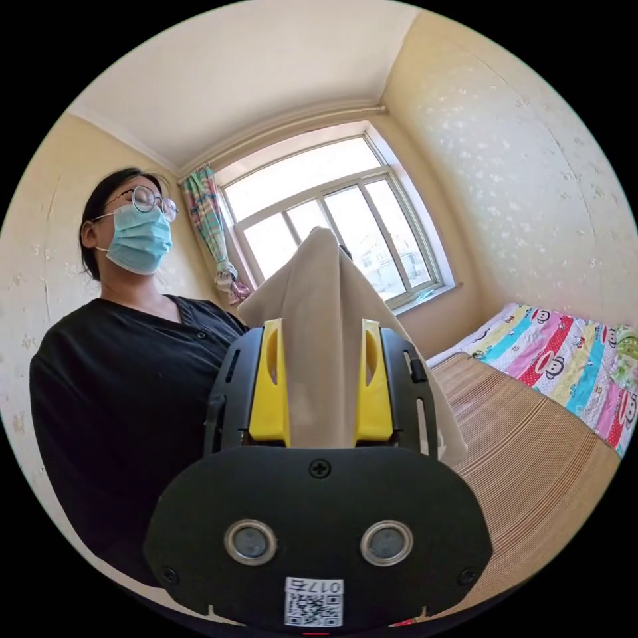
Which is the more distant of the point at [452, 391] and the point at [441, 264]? The point at [441, 264].
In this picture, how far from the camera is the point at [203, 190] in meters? 1.47 meters.
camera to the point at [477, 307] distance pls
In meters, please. 1.58 meters.
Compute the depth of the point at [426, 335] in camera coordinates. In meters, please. 1.66 meters.
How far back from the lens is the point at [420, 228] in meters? 1.66 meters.
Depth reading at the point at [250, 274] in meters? 1.77 meters.
